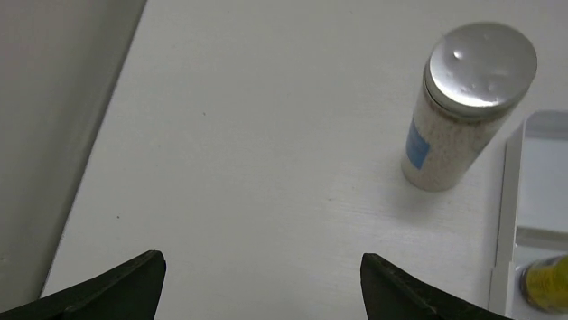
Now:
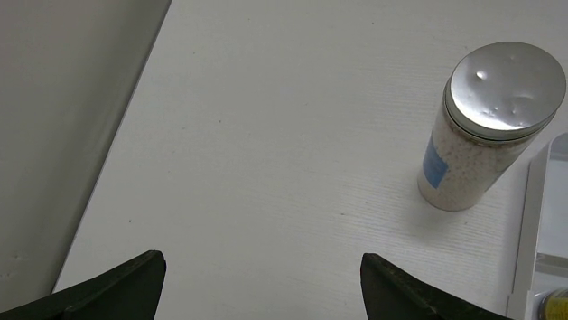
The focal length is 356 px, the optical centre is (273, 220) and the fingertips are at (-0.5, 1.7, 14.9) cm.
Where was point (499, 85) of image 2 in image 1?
[475, 63]
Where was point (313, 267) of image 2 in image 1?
[304, 253]
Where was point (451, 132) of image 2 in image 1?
[432, 111]
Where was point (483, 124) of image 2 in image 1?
[462, 102]
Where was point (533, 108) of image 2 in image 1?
[507, 84]
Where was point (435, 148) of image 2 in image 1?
[417, 129]
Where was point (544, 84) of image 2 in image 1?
[517, 61]
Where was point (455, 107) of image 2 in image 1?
[435, 86]
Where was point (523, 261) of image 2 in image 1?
[504, 236]
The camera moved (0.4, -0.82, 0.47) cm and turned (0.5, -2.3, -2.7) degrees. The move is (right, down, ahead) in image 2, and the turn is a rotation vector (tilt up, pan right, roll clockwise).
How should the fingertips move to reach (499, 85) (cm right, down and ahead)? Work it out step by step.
Same point in image 1: (475, 63)
Lens distortion: small
Without the rotation = (475, 63) rotated by (-0.5, 2.3, 2.7) degrees = (501, 73)
Disparity in y = 73 − 85 = -12 px
Pixels from centre = 73 − 220 = -147 px
Depth = (focal length × move down − pixels from centre × move ahead) ÷ disparity = (356 × (-0.82) − (-147) × 0.47) ÷ (-12) = (-291.92 − (-69.09)) ÷ (-12) = -222.83 ÷ (-12) = 18.6 cm
Right of the camera ≈ 12.0 cm
Down from the camera ≈ -7.2 cm
Offset = (right, down, depth) − fingertips = (12.0, -7.2, 18.6) − (-0.5, 1.7, 14.9) = (12.5, -8.9, 3.7) cm
If I closed now, would that point be between the fingertips? no
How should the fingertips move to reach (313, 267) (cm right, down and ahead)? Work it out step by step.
Same point in image 1: (304, 253)
Lens distortion: small, but the point shifts too little to triangulate reliably
Depth ≈ 34.2 cm
Right of the camera = (x − centre x) × depth ÷ focal length = (313 − 273) × 34.2 ÷ 356 = 3.8 cm
Down from the camera = (y − centre y) × depth ÷ focal length = (267 − 220) × 34.2 ÷ 356 = 4.5 cm
Offset = (right, down, depth) − fingertips = (3.8, 4.5, 34.2) − (-0.5, 1.7, 14.9) = (4.3, 2.8, 19.3) cm
If I closed now, would that point be between the fingertips? no
